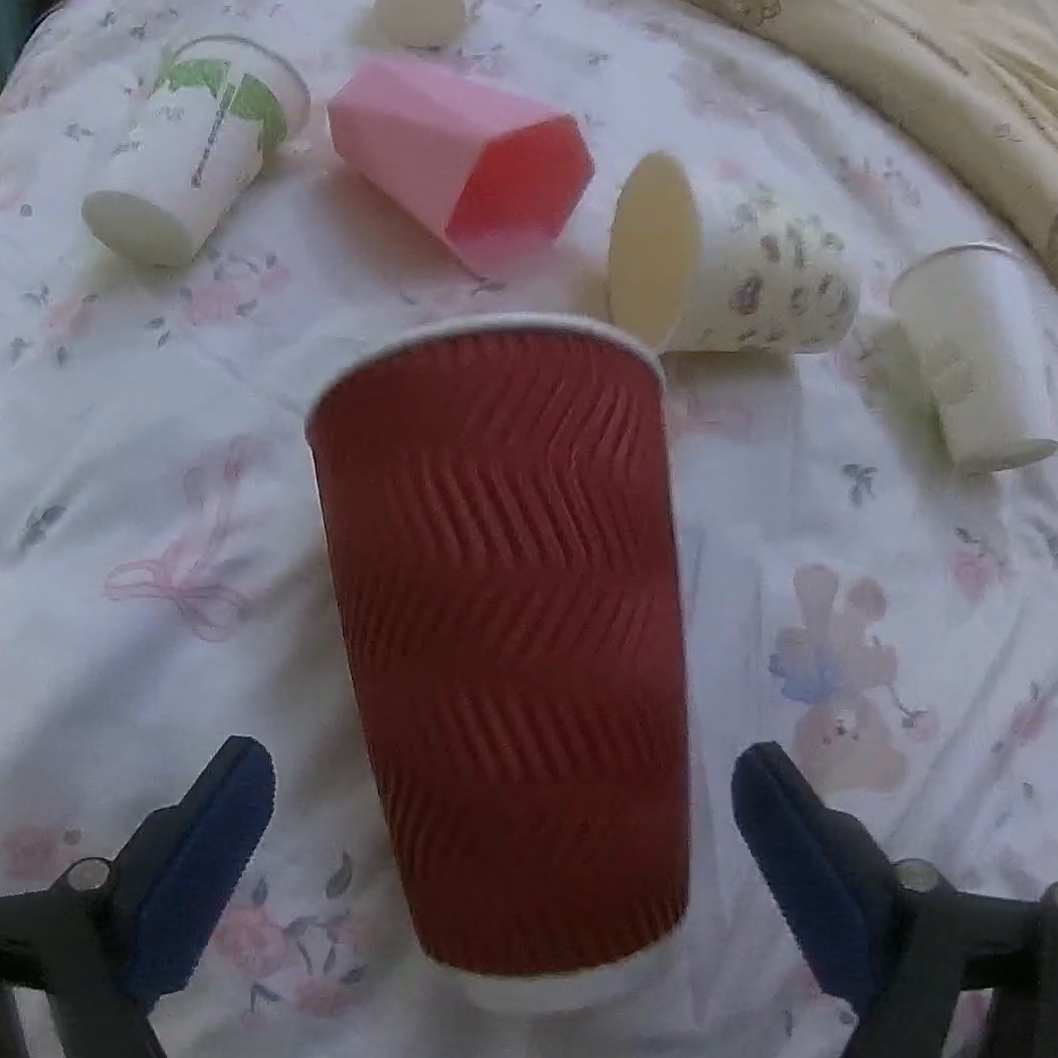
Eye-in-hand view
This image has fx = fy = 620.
Prompt: Tap the white cup at x=976, y=356 on its side farthest from the green-print cup at x=195, y=168. Does it scoot right or left as the camera sees it?
Response: Left

Prompt: In a 1x2 grid whose cells are indexed by increasing x, which cell contains the white cup at x=976, y=356, column 1 or column 0?
Response: Column 1

Prompt: First claim: the white cup at x=976, y=356 is not nearer the camera than the dark red ribbed paper cup at x=507, y=646. Second claim: the dark red ribbed paper cup at x=507, y=646 is not nearer the camera than the white cup at x=976, y=356. Which is mistaken, the second claim or the first claim?
Response: The second claim

Prompt: Does dragging the cartoon-print cup at x=728, y=260 leftward take it away from the middle of the image?
Response: No

Prompt: Scanning the photo from the right edge inward, does the cartoon-print cup at x=728, y=260 show up earlier than the pink faceted cup at x=467, y=168?
Response: Yes

Prompt: To make the green-print cup at x=195, y=168's bounding box enclose the dark red ribbed paper cup at x=507, y=646 as well, do you extend it on the right or left side?
Response: Right

